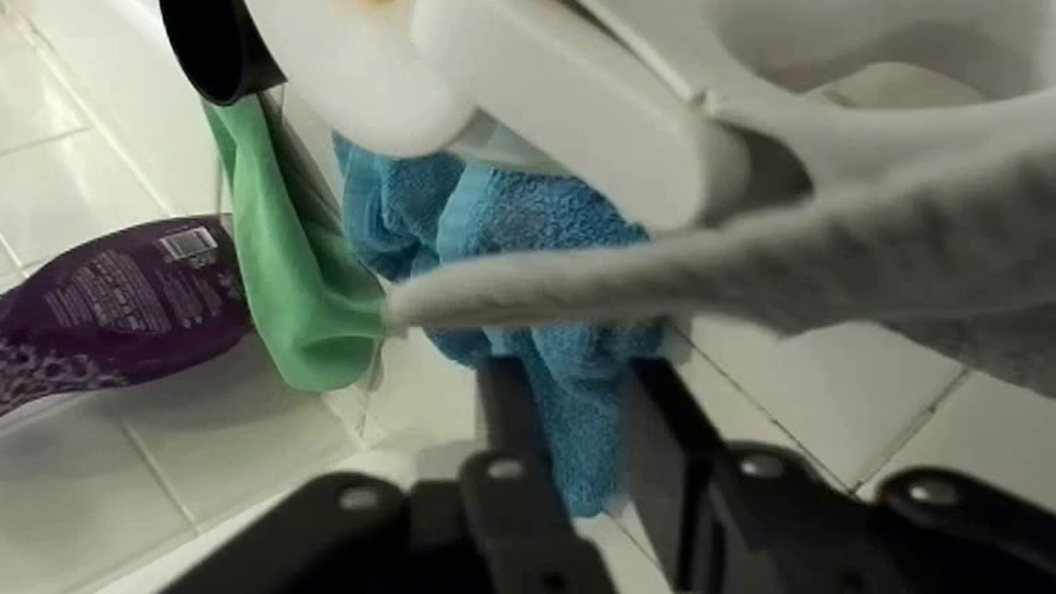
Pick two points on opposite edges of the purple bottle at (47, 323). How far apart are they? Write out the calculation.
Actual size: about 6.7 cm
Edge pixels: (33, 276), (68, 393)
Size in the image = sqrt((68 - 33)^2 + (393 - 276)^2) = 122 px
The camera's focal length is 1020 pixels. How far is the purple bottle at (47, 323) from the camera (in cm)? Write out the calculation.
Distance from the camera = focal length * actual size / size in the image = 1020 * 6.7 / 122 = 56.0 cm
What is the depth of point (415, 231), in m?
0.406
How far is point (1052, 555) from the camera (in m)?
0.108
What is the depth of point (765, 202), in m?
0.160
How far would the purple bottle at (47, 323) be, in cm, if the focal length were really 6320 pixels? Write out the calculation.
Distance from the camera = focal length * actual size / size in the image = 6320 * 6.7 / 122 = 347.1 cm
